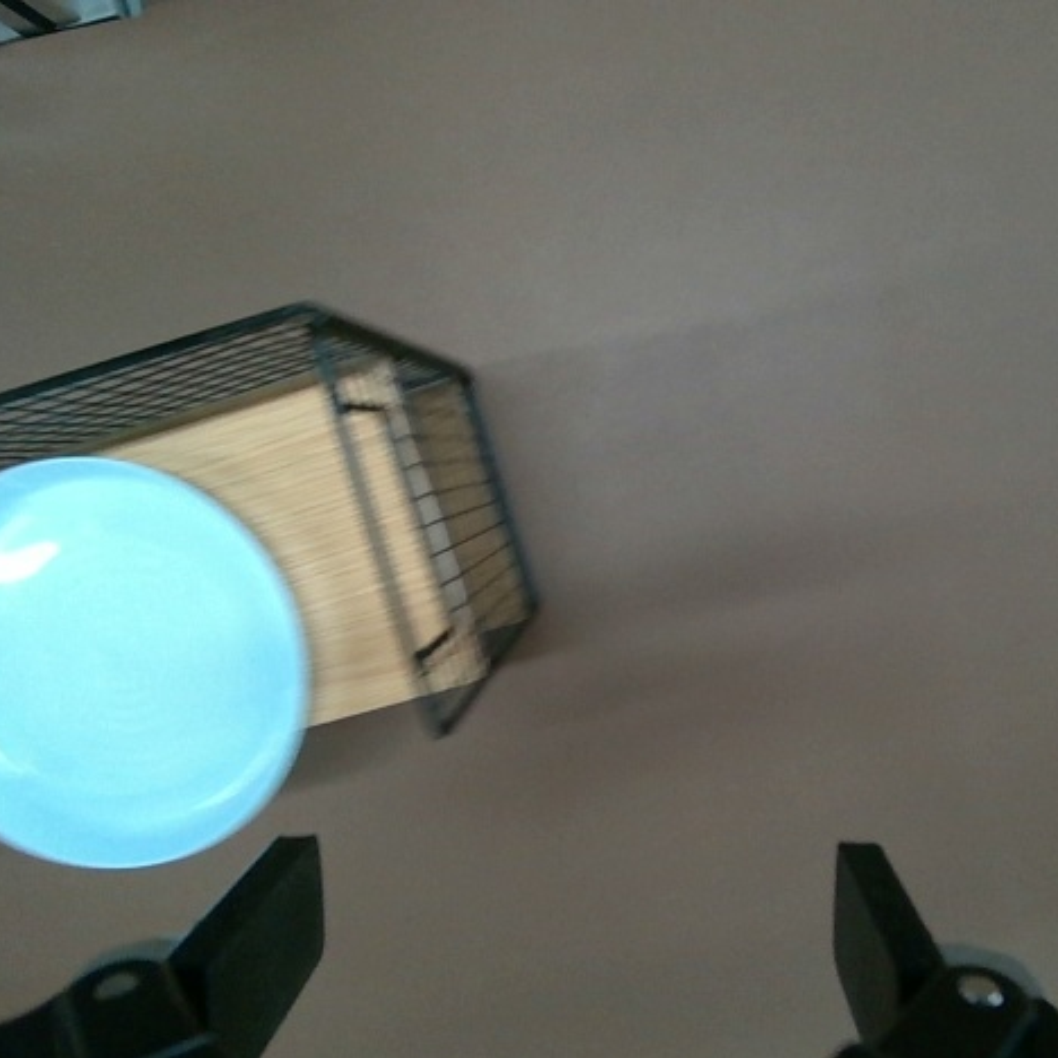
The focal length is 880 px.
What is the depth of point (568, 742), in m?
0.565
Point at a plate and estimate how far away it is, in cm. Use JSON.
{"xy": [114, 654], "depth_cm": 38.5}
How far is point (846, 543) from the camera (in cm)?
54.7
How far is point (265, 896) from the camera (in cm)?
12.8
